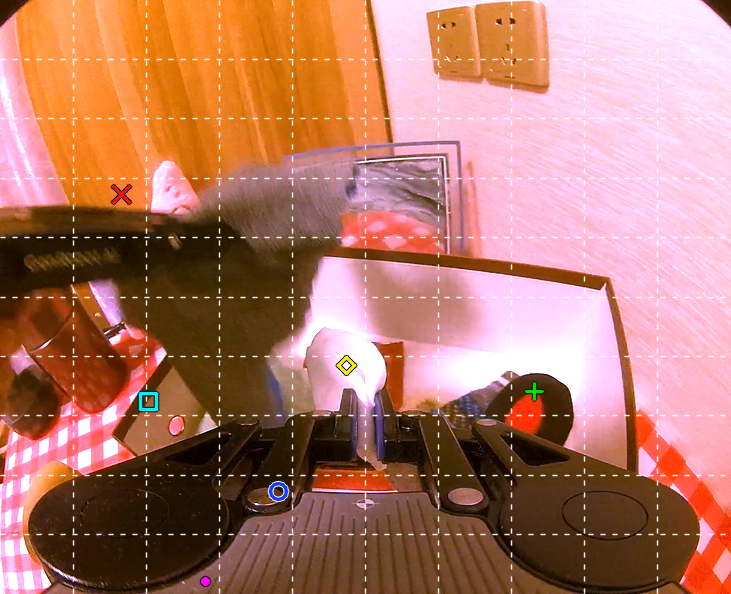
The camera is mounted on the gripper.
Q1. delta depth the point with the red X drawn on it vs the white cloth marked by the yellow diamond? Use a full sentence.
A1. Measured from the camera, the point with the red X drawn on it sits behind the white cloth marked by the yellow diamond by 8.2 in.

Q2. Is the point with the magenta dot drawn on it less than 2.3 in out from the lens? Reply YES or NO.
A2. YES.

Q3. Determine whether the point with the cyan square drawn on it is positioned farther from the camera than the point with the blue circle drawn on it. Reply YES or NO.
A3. YES.

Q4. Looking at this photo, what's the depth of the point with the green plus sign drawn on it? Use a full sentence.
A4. The depth at the point with the green plus sign drawn on it is 9.5 in.

